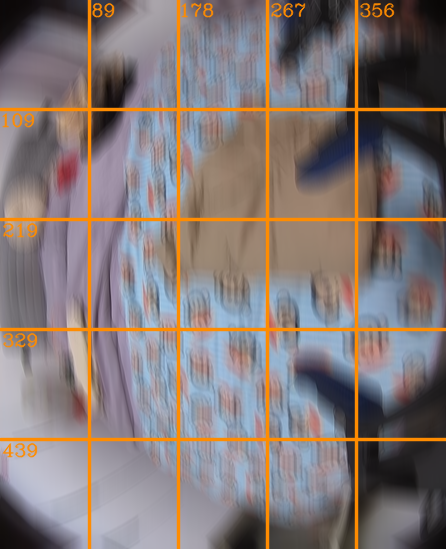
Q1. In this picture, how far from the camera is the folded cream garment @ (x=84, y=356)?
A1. About 66.0 cm.

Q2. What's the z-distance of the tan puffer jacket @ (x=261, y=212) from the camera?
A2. About 28.2 cm.

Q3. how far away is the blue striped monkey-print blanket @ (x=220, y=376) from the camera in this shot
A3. About 43.6 cm.

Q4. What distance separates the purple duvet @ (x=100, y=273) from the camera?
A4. About 61.9 cm.

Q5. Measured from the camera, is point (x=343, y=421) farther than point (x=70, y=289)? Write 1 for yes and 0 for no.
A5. 0

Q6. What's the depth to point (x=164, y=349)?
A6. About 51.5 cm.

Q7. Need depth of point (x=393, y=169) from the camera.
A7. About 23.5 cm.

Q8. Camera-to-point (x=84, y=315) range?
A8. About 73.0 cm.

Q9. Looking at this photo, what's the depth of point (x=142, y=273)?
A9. About 53.8 cm.

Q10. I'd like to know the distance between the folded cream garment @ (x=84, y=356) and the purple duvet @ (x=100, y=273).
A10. About 37.6 cm.

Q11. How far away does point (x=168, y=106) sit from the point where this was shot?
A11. About 46.9 cm.

